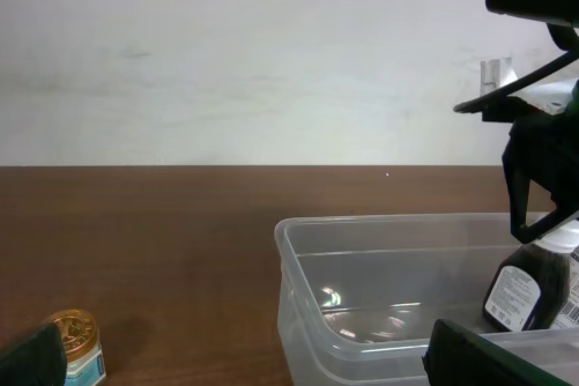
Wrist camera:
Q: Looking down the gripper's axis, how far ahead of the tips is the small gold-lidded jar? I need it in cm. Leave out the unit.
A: 12.1
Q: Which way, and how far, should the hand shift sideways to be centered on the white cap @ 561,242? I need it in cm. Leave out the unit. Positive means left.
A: -24.0
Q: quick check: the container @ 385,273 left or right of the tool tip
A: right
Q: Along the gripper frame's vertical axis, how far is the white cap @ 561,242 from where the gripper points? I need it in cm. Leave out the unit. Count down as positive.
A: 7.7
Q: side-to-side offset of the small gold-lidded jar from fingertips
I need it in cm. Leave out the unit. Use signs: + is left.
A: 11.6
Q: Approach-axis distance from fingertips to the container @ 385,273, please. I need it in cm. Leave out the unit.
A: 20.2
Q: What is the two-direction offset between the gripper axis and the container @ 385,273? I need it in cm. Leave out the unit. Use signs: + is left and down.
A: (-12.0, 12.5)
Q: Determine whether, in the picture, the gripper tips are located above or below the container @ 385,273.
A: below
